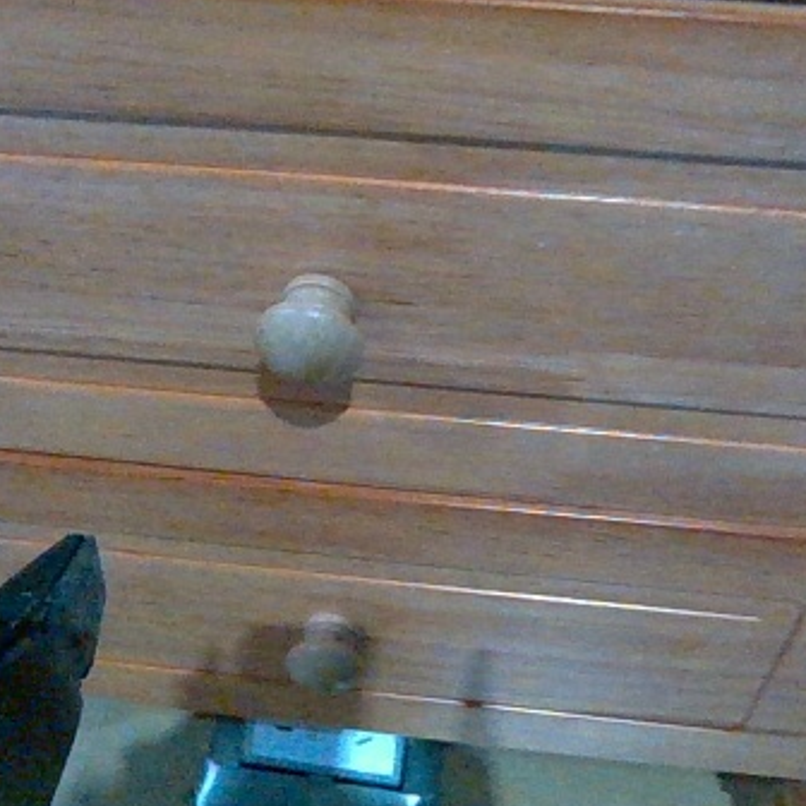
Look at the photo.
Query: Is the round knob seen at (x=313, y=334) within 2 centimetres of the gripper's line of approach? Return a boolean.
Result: false
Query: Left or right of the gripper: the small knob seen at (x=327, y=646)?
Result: left
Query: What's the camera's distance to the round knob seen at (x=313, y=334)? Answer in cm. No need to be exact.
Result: 21 centimetres
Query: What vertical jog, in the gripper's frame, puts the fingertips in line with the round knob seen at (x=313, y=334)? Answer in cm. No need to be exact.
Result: 3 centimetres down
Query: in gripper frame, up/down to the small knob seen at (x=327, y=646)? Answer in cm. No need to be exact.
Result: 16 centimetres down
